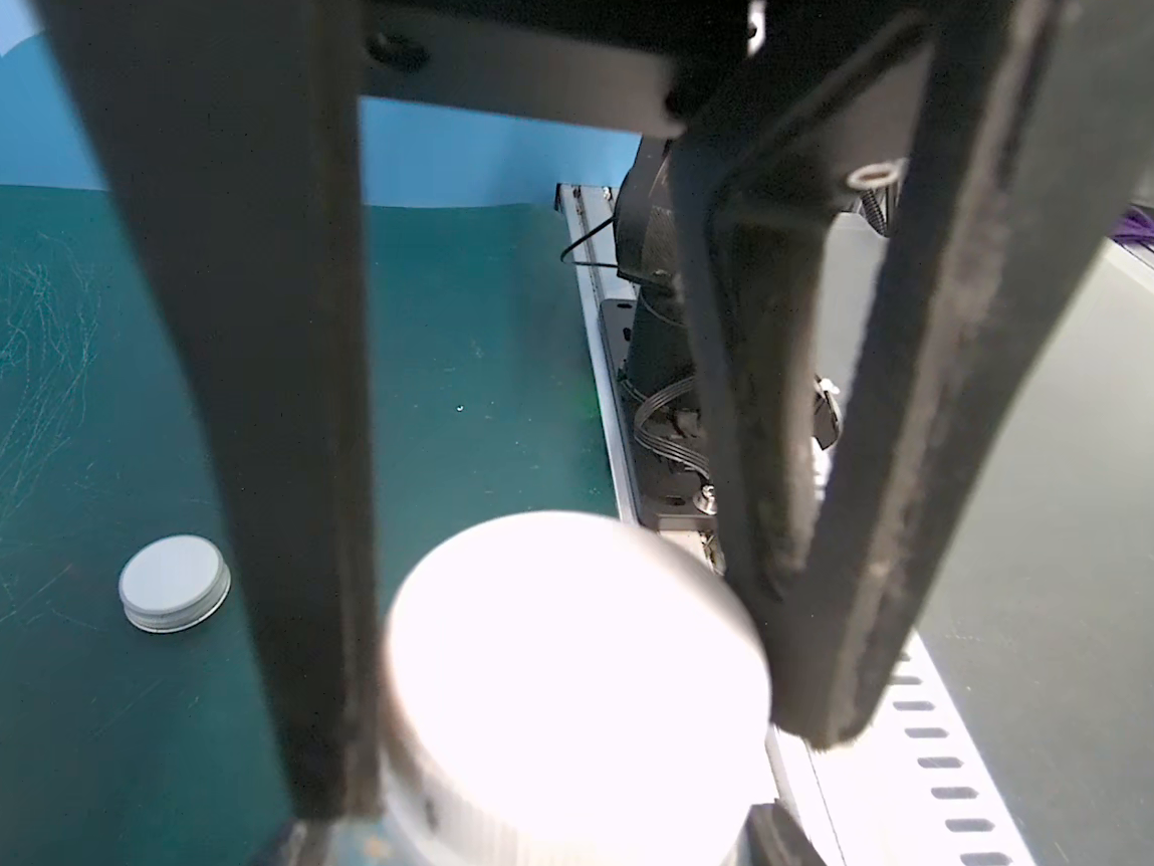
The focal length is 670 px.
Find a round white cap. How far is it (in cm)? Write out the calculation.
Location: (173, 586)
Edges: (157, 542), (190, 626)
Apparent size = sqrt((190 - 157)^2 + (626 - 542)^2) = 90 px
Actual size: about 3.9 cm
Depth = focal length * actual size / apparent size = 670 * 3.9 / 90 = 29.0 cm
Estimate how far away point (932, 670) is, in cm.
28.8
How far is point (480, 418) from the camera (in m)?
0.373
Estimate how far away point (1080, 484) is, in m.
0.389
